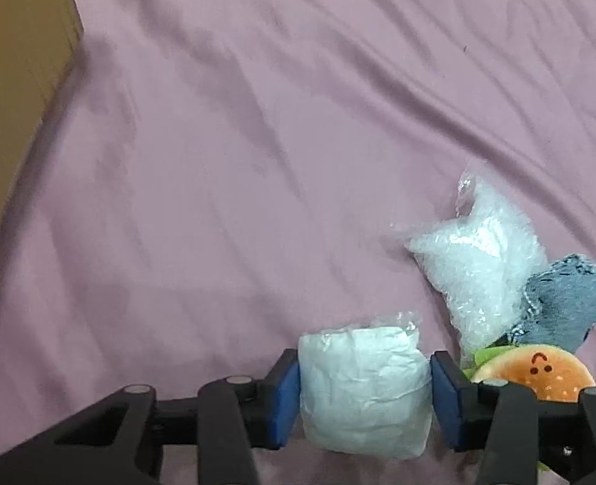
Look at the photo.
Could you estimate how far point (152, 279) is from the camera?
A: 19 centimeters B: 10 centimeters
Answer: A
Could you estimate how far point (473, 92) is from the camera?
A: 38 centimeters B: 55 centimeters C: 26 centimeters
Answer: C
Could you estimate how far point (74, 121) is from the camera?
A: 20 centimeters B: 62 centimeters C: 29 centimeters D: 43 centimeters
Answer: A
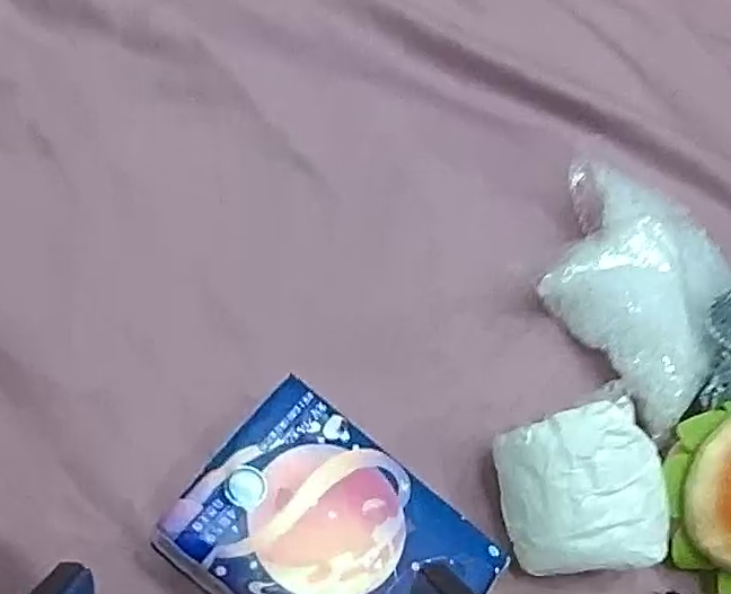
Could you estimate how far point (406, 152) is from the camera?
A: 15 centimeters B: 26 centimeters C: 9 centimeters D: 5 centimeters
Answer: B
Could you estimate how far point (502, 275) is from the camera?
A: 12 centimeters B: 25 centimeters
Answer: B
Could you estimate how far point (602, 273) is from the camera?
A: 91 centimeters B: 47 centimeters C: 24 centimeters
Answer: C
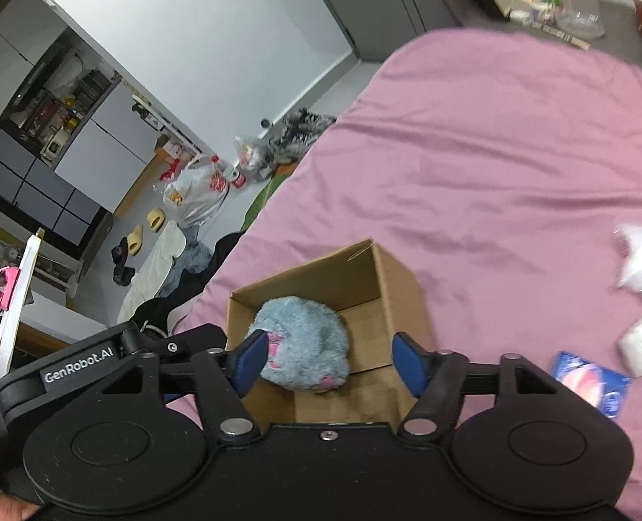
Could you estimate how far point (340, 126) is from the camera?
A: 46 centimeters B: 79 centimeters
Answer: A
Could you estimate how far point (407, 259) is from the camera?
A: 7 centimeters B: 14 centimeters C: 31 centimeters D: 65 centimeters
Answer: C
Could you estimate how far point (408, 63) is from the camera?
A: 21 centimeters B: 98 centimeters C: 10 centimeters D: 45 centimeters
Answer: D
